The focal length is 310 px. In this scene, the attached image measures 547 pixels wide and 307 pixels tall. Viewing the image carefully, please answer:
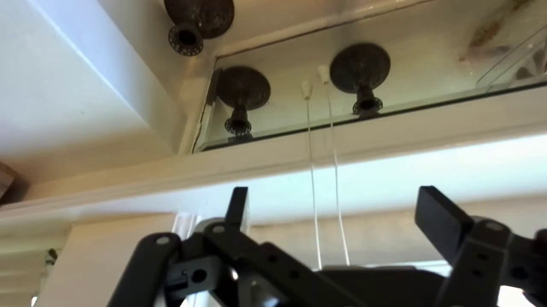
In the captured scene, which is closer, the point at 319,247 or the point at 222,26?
the point at 319,247

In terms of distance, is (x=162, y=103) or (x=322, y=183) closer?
(x=322, y=183)

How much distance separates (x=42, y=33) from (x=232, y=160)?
0.580 feet

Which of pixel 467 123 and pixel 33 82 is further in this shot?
pixel 33 82

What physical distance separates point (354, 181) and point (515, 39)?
37.4 cm

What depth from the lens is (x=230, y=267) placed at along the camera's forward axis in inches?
3.97

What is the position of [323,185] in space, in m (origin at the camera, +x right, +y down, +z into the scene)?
(0.038, 0.024, 0.254)

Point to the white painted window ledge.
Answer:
[385,183]

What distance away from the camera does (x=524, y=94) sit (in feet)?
0.847

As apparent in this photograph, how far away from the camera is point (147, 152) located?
34.3 cm

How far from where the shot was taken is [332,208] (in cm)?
28.2

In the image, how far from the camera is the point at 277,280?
8.2cm

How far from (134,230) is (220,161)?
10.6 cm

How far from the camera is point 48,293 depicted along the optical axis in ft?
0.967

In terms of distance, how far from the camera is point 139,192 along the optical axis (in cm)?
28.4

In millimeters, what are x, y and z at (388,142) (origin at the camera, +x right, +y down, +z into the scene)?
(85, -10, 236)

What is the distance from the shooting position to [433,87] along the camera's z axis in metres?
0.507

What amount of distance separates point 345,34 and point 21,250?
483 mm
